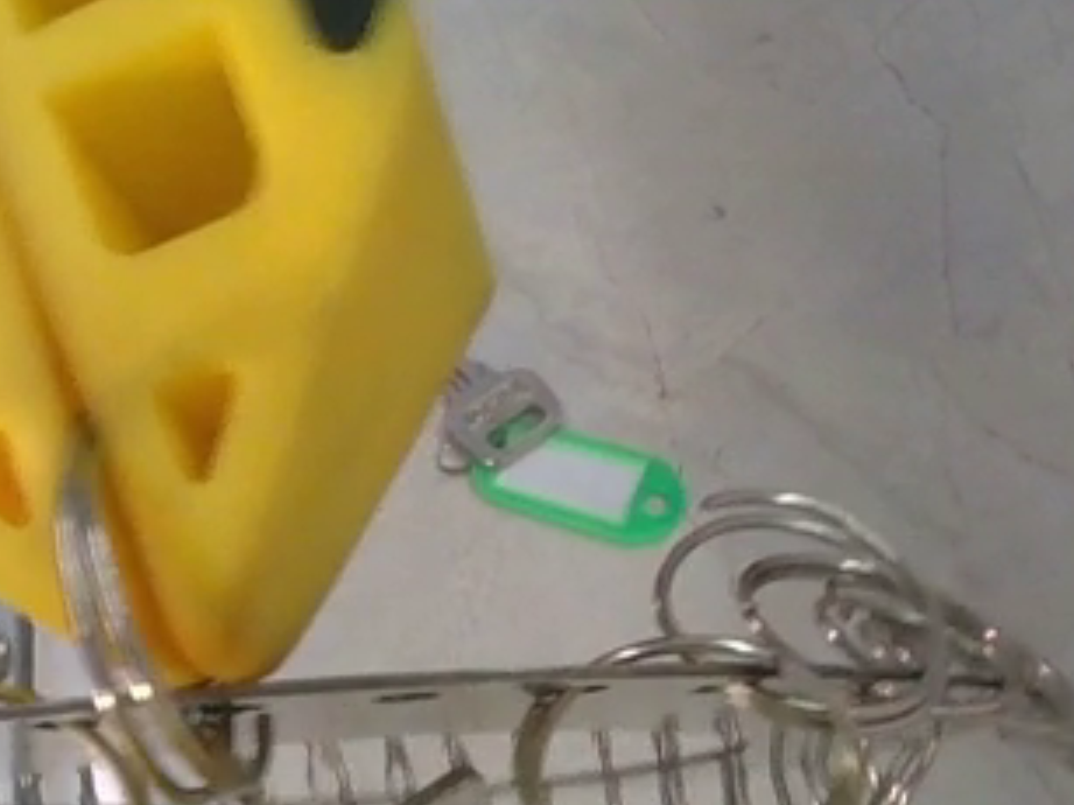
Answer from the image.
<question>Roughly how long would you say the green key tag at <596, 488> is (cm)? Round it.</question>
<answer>4 cm</answer>
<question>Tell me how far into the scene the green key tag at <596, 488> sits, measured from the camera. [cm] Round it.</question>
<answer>30 cm</answer>
